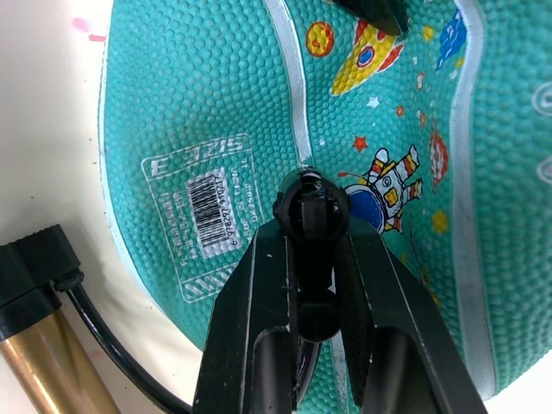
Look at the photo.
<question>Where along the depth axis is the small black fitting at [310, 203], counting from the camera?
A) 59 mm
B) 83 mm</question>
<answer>B</answer>
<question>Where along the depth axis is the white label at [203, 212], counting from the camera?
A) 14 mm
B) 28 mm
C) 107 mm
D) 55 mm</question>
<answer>C</answer>
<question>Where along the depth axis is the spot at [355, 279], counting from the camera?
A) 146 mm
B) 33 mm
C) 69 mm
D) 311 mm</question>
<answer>C</answer>
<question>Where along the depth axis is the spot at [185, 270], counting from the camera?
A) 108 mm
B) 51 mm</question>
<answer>A</answer>
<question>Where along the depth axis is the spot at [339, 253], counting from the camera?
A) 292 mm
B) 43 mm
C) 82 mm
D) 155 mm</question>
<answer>C</answer>
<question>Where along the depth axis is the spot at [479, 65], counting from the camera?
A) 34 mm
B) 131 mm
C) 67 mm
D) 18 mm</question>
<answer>C</answer>
